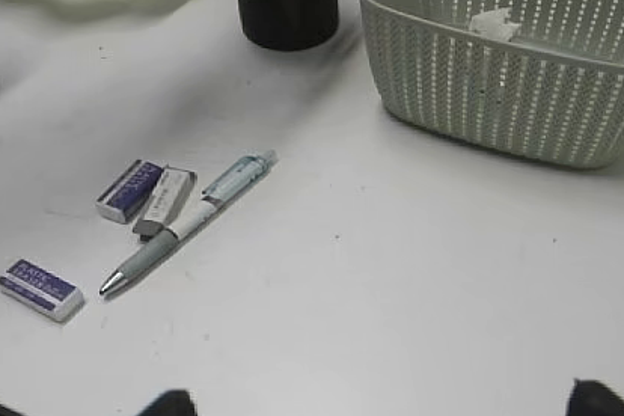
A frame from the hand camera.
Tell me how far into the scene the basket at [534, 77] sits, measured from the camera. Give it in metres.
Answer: The depth is 0.429 m.
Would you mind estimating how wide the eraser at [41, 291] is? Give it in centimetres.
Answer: About 2.2 cm, judging by the image.
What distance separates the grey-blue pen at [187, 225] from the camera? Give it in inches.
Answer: 17.4 in, roughly.
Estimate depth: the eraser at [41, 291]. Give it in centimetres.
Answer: I'd estimate 40.5 cm.
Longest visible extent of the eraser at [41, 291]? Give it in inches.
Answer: Maybe 1.8 in.
